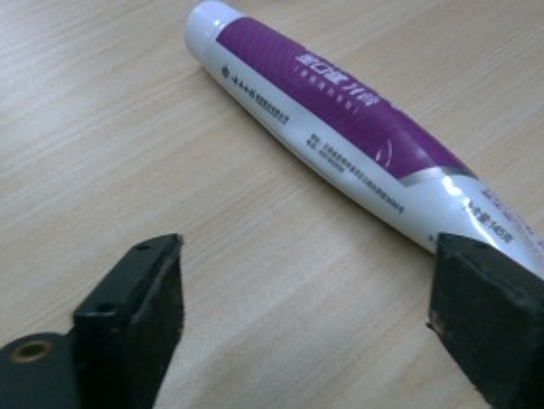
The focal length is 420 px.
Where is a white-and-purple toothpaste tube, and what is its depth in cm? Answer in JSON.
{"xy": [342, 130], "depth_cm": 14.8}
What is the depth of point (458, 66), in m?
0.198
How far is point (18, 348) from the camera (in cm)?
6.6
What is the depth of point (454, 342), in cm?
8.9
